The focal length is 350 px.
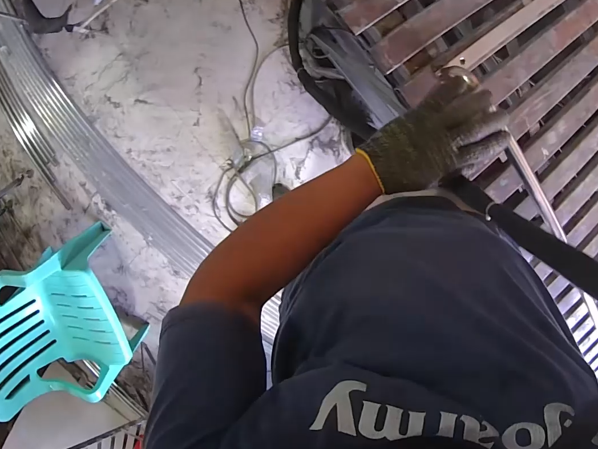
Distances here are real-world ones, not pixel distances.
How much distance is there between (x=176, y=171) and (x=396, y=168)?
121.2 cm

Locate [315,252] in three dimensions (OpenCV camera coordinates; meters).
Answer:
(0.019, 0.034, 0.427)

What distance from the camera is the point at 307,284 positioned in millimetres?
412

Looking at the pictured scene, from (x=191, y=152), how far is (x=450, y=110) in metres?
1.221

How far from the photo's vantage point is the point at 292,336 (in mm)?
403

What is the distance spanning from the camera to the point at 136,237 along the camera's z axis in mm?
1528

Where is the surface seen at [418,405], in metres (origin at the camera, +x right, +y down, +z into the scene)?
(0.081, 0.140, 0.231)

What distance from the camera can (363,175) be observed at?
435 mm

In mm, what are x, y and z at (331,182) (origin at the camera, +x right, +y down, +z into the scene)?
(40, -52, 433)

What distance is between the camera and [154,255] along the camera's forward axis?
1562 millimetres

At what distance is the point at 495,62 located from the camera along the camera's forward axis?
464 mm

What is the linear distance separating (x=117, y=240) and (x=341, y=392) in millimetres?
1532

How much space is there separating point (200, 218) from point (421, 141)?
4.030ft

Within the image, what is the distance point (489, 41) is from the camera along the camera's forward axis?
45.0 cm

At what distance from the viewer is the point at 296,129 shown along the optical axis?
136.3 centimetres

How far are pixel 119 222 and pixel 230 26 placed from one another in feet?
3.178

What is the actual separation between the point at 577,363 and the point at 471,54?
472mm

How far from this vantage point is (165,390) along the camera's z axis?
0.885 ft
